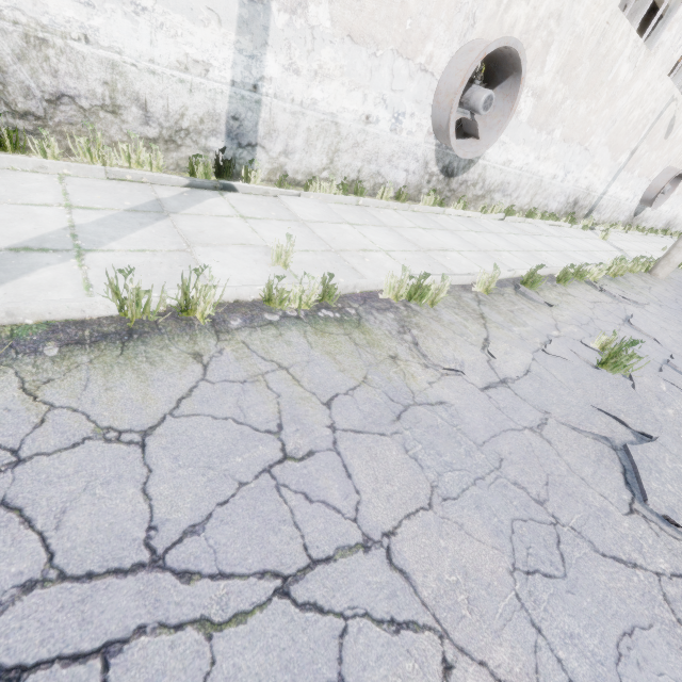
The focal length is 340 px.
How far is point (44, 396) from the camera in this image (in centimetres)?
201

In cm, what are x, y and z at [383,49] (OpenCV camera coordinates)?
(77, -530, 620)

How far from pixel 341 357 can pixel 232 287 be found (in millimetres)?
1221

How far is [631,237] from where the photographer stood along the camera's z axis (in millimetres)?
18125

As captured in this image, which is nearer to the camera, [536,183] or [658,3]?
[536,183]

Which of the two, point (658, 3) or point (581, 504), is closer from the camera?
point (581, 504)

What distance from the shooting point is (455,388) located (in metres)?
3.25

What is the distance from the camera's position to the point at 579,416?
3385 mm

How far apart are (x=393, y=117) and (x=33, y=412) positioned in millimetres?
7884

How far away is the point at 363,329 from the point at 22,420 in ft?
8.77

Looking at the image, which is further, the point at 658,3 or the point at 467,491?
the point at 658,3

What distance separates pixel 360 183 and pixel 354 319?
5.14 m

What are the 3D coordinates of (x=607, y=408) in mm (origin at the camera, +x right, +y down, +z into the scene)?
(2906, 737, 3713)

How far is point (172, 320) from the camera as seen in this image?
2.84 m

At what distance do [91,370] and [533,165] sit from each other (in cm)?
1325

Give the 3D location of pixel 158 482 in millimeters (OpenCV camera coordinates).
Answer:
(-980, 757, 1829)

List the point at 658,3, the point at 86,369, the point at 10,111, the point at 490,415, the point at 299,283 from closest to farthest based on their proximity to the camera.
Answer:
the point at 86,369, the point at 490,415, the point at 299,283, the point at 10,111, the point at 658,3

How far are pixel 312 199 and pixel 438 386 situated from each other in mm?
4710

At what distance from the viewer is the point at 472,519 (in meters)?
2.21

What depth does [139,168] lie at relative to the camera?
525cm

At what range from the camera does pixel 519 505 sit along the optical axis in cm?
240

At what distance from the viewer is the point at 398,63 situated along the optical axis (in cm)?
651

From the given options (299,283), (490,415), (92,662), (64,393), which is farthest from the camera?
(299,283)
